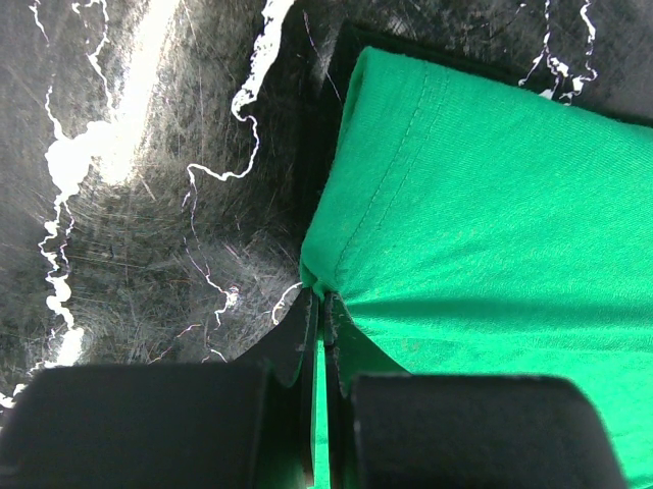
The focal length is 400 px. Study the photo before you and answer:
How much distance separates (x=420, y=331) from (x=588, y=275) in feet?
0.252

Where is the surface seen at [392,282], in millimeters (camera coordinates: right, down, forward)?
(25, 14, 157)

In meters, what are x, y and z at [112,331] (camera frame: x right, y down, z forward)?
(-0.084, 0.033, 0.155)

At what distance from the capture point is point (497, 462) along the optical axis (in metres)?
0.029

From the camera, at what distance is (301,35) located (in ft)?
0.328

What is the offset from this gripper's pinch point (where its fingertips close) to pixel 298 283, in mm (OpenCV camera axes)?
(-9, -6, 3)

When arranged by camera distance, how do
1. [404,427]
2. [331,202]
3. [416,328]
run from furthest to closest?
[416,328], [331,202], [404,427]

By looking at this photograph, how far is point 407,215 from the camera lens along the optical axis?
138mm

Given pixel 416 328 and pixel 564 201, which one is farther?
pixel 416 328

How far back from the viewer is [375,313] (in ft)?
0.533

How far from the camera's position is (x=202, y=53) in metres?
0.099

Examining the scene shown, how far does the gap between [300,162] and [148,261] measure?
63mm

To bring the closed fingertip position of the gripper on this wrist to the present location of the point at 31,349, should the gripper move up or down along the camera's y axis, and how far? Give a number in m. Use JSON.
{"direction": "down", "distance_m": 0.021}

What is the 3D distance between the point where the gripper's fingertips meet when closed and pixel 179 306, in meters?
0.055

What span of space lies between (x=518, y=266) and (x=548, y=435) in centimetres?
14.5

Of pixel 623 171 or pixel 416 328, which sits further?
pixel 416 328

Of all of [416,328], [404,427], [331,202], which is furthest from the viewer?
[416,328]

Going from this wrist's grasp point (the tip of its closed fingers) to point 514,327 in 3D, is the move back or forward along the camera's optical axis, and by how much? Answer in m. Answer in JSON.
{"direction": "forward", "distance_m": 0.029}

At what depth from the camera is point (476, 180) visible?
0.434ft

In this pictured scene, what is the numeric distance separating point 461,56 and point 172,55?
0.076m

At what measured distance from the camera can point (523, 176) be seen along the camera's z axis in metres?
0.134

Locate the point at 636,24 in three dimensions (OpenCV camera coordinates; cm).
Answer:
(8.6, -6.2, 11.0)

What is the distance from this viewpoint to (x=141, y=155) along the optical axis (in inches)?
4.45

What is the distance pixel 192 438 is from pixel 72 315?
14.2 centimetres

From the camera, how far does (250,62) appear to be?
10.2 cm

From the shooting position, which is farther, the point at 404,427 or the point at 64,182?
the point at 64,182

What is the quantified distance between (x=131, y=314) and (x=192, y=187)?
6.2 centimetres
